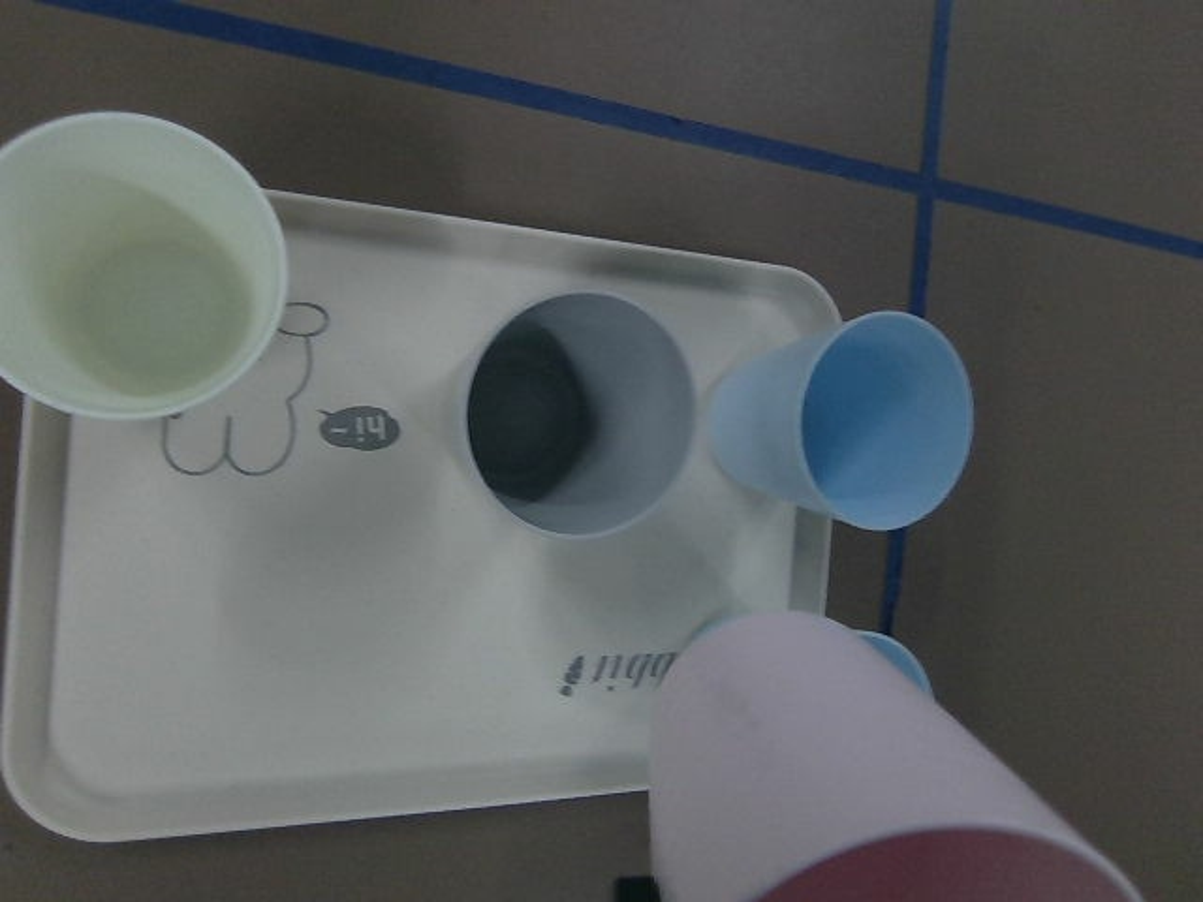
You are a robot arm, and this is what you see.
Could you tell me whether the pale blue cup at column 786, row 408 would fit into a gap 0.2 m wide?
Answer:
yes
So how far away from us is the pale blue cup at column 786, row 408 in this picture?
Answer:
0.30 m
